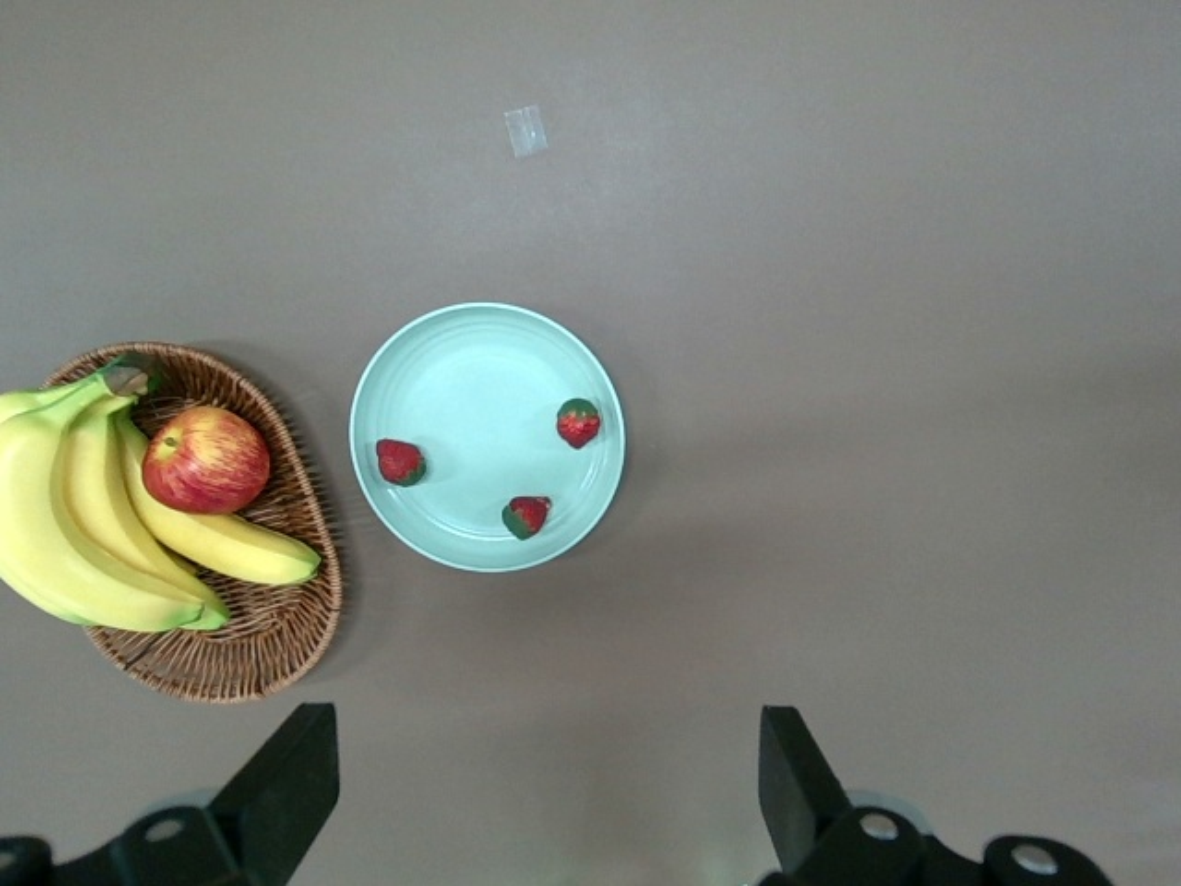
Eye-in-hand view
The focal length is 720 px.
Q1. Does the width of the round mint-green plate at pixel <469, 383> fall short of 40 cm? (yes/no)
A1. Yes

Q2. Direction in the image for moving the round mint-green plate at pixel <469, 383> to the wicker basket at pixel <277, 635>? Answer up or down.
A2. Down

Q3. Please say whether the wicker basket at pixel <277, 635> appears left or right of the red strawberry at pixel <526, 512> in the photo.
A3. Left

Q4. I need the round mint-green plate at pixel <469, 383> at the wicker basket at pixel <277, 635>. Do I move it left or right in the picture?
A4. Left

